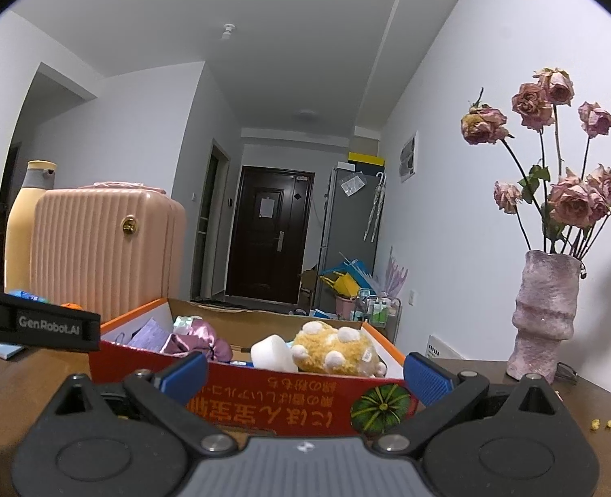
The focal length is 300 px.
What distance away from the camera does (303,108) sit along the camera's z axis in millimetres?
3555

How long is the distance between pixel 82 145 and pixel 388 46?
123.33 inches

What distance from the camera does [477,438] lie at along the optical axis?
0.047 meters

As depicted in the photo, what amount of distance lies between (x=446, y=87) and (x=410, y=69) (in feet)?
2.766

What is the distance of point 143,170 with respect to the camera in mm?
2493

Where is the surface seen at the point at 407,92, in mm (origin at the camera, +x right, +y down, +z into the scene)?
(895, -1422, 2337)

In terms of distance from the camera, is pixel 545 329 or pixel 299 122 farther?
pixel 299 122

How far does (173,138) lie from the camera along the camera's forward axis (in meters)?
2.502

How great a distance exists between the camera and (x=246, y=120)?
161.47 inches

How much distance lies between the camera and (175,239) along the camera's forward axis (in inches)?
18.87

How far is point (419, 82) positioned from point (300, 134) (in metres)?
2.590

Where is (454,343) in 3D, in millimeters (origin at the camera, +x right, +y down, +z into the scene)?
(633, 388, 1118)

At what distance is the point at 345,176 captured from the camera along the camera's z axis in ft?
9.688

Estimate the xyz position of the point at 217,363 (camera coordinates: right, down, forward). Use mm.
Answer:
(-72, 92, 223)

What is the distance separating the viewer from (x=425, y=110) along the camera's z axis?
6.034 ft

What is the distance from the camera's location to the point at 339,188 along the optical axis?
295.6cm

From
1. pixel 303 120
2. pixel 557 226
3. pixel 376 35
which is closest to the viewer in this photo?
pixel 557 226

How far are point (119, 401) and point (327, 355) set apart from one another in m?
0.239

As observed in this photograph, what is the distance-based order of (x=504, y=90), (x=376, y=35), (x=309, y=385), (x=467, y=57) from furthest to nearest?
(x=376, y=35), (x=467, y=57), (x=504, y=90), (x=309, y=385)

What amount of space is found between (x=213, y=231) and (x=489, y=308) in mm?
3596

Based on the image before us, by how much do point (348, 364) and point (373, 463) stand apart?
23.5cm

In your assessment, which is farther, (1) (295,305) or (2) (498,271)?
(1) (295,305)

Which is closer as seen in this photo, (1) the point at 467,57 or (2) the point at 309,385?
(2) the point at 309,385
